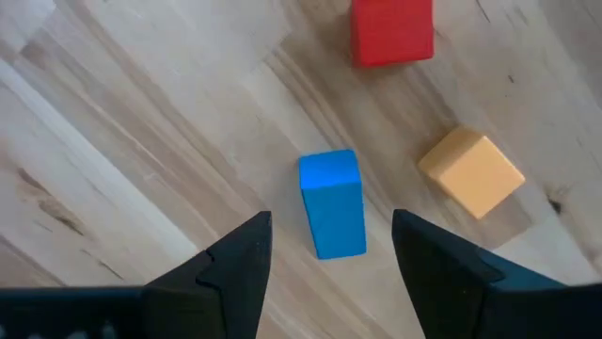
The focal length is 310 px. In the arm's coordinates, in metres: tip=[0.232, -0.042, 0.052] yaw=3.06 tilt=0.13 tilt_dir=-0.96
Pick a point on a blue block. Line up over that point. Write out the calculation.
Blue block: at (334, 201)
Going straight down, the gripper lands at: (334, 187)
Offset right in the image ≈ 0.001 m
Offset up in the image ≈ -0.009 m
Image right, in the arm's axes = (cos(yaw), sin(yaw)) = (cos(3.06), sin(3.06)) = (-0.997, 0.082)
Image up, in the arm's axes = (-sin(yaw), cos(yaw)) = (-0.082, -0.997)
Move = offset right × image right + offset up × image up = 0.001 × (-0.997, 0.082) + (-0.009) × (-0.082, -0.997) = (0.000, 0.009) m
Target = tip + move = (0.232, -0.042) + (0.000, 0.009) = (0.232, -0.033) m
Length of the move = √(0.000² + 0.009²) = 0.009 m
Lined up before moving (within 0.02 m)? 0.009 < 0.02, so yes
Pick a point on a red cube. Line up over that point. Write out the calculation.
Red cube: at (392, 31)
Going straight down, the gripper lands at: (334, 187)
Offset right in the image ≈ 0.022 m
Offset up in the image ≈ 0.069 m
Image right, in the arm's axes = (cos(yaw), sin(yaw)) = (cos(3.06), sin(3.06)) = (-0.997, 0.082)
Image up, in the arm's axes = (-sin(yaw), cos(yaw)) = (-0.082, -0.997)
Move = offset right × image right + offset up × image up = 0.022 × (-0.997, 0.082) + 0.069 × (-0.082, -0.997) = (-0.028, -0.067) m
Target = tip + move = (0.232, -0.042) + (-0.028, -0.067) = (0.204, -0.109) m
Length of the move = √((-0.028)² + (-0.067)²) = 0.073 m
Lined up before moving (within 0.02 m)? 0.073 ≥ 0.02, so no
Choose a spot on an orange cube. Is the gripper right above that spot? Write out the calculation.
Orange cube: at (470, 171)
Going straight down, the gripper lands at: (334, 187)
Offset right in the image ≈ 0.062 m
Offset up in the image ≈ 0.010 m
Image right, in the arm's axes = (cos(yaw), sin(yaw)) = (cos(3.06), sin(3.06)) = (-0.997, 0.082)
Image up, in the arm's axes = (-sin(yaw), cos(yaw)) = (-0.082, -0.997)
Move = offset right × image right + offset up × image up = 0.062 × (-0.997, 0.082) + 0.010 × (-0.082, -0.997) = (-0.063, -0.005) m
Target = tip + move = (0.232, -0.042) + (-0.063, -0.005) = (0.169, -0.047) m
Length of the move = √((-0.063)² + (-0.005)²) = 0.063 m
Lined up (within 0.02 m)? 0.063 ≥ 0.02, so no
